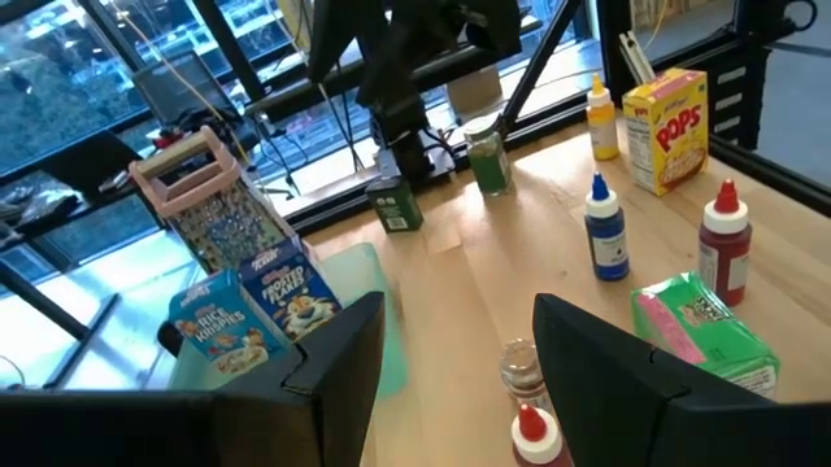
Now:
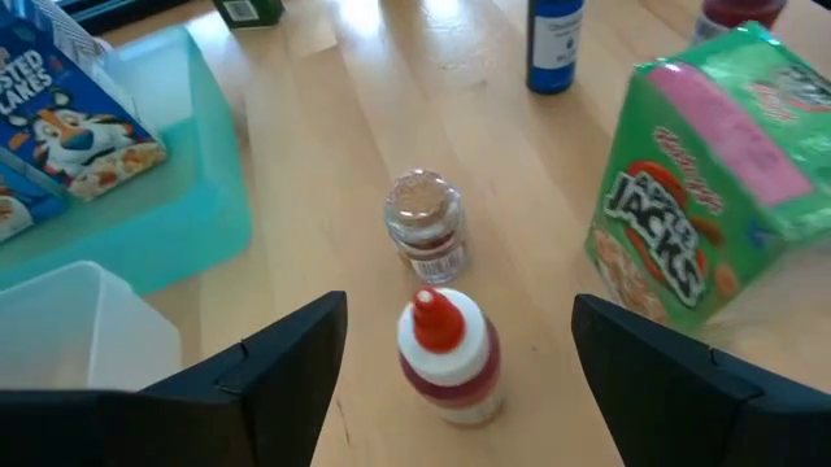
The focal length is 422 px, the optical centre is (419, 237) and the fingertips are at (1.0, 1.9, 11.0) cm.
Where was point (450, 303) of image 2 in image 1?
[539, 414]
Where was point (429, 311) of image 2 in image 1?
[526, 414]
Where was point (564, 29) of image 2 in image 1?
[612, 244]
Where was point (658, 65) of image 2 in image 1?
[641, 293]
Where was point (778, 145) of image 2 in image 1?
[691, 338]
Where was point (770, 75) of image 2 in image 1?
[692, 302]
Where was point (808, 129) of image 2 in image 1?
[705, 329]
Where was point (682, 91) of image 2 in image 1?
[650, 308]
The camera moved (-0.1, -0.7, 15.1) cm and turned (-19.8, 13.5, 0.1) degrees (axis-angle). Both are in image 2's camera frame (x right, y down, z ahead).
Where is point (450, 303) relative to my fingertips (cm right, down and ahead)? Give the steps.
Match in image 1: (539, 414)
Lens distortion: small
Corrected for the turn = (539, 414) rotated by (19.8, -13.5, -0.1) degrees = (431, 255)
Shift in y = 255 - 303 = -48 px
Pixels from centre = 255 - 237 = 18 px
Depth = (focal length * move down - pixels from centre * move ahead) / shift = (422 * (-0.7) - 18 * 15.1) / (-48) = (-295.4 - 271.8) / (-48) = -567.2 / (-48) = 11.8 cm
Right of the camera = (x - centre x) * depth / focal length = (450 - 419) * 11.8 / 422 = 0.9 cm
Down from the camera = (y - centre y) * depth / focal length = (303 - 237) * 11.8 / 422 = 1.8 cm
From the fingertips = (right, down, depth) - fingertips = (0.9, 1.8, 11.8) - (1.0, 1.9, 11.0) = (-0.1, -0.1, 0.8) cm
Would closing now pinch that exact spot? maybe
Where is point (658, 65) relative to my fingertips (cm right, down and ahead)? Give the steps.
Match in image 1: (641, 293)
Lens distortion: small
Corrected for the turn = (641, 293) rotated by (19.8, -13.5, -0.1) degrees = (528, 146)
Shift in x = 528 - 658 = -130 px
Pixels from centre = 528 - 419 = 109 px
Depth = (focal length * move right - pixels from centre * move ahead) / shift = (422 * (-0.1) - 109 * 15.1) / (-130) = (-42.2 - 1645.9) / (-130) = -1688.1 / (-130) = 13.0 cm
Right of the camera: about 7.5 cm
Down from the camera: about -5.4 cm
From the fingertips = (right, down, depth) - fingertips = (7.5, -5.4, 13.0) - (1.0, 1.9, 11.0) = (6.5, -7.3, 2.0) cm
Would closing now pinch that exact spot? no
